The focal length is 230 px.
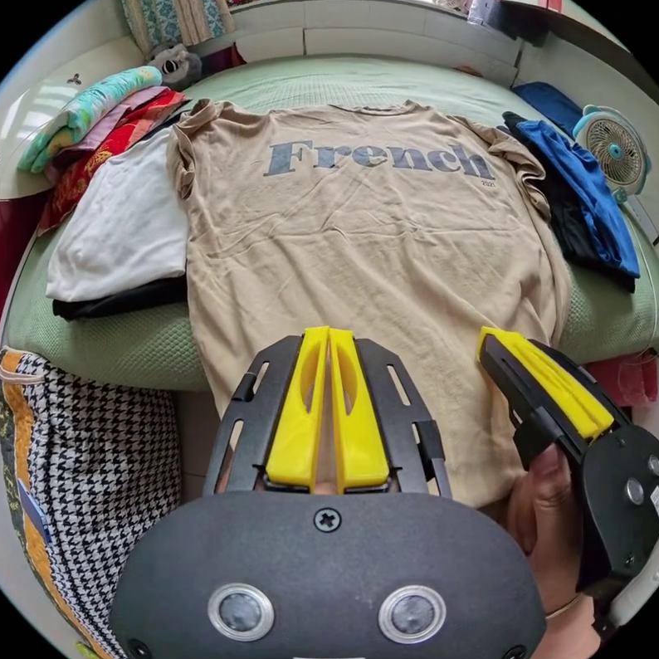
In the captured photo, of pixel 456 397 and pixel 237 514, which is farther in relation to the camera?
pixel 456 397

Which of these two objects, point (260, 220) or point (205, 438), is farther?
point (205, 438)

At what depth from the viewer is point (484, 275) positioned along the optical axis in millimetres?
232

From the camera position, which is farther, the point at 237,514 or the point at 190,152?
the point at 190,152

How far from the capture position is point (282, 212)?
0.915 ft

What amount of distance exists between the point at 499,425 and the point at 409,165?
373mm

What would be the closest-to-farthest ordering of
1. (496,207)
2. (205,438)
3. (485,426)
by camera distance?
(485,426) < (496,207) < (205,438)

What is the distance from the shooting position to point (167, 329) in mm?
253

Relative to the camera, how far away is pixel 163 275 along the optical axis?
0.761 feet

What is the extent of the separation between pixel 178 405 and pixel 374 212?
0.772 meters

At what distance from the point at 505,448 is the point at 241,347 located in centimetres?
28.1

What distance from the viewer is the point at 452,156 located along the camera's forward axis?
12.17 inches

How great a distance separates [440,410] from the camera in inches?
7.36

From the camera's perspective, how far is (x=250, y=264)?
0.852ft

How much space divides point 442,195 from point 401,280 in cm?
17.4

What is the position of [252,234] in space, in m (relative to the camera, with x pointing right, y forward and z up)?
(-0.097, 0.272, 0.121)

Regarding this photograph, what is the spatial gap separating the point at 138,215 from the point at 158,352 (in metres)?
0.197

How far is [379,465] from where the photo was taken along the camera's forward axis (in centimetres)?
6.3

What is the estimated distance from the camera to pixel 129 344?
0.253 meters

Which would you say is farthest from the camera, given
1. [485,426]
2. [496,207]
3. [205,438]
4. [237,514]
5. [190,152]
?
[205,438]

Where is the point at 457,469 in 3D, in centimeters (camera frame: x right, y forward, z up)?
(11.7, 16.8, -12.5)

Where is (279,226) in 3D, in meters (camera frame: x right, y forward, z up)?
(-0.063, 0.273, 0.130)

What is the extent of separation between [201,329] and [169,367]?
9.0 cm
